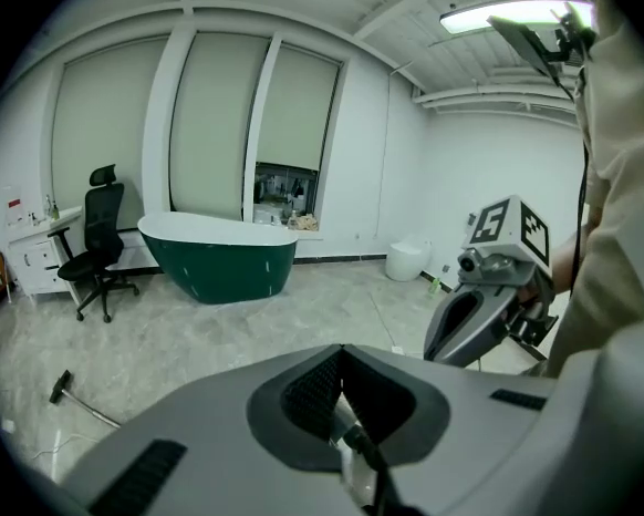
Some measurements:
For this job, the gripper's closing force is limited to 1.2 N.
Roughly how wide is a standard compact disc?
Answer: A standard compact disc is 12 centimetres across.
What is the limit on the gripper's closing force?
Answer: The closing force is limited to 1.2 N.
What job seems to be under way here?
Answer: Someone appears to be operating hand-held grippers in the room, but the exact task isn't clear from this picture.
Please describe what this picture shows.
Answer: It is a wide-angle view of a white room with a dark green bathtub, a black office chair and a white cabinet near windows with blinds, with grey gripper equipment up close and a person at the right.
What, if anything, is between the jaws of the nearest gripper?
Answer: There seems to be a slim object with shiny silvery and black parts between the jaws, but it's not clear what it is.
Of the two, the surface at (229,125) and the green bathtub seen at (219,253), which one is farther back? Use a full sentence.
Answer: Of the surface at (229,125) and the green bathtub seen at (219,253), the one farther from the camera is the surface at (229,125).
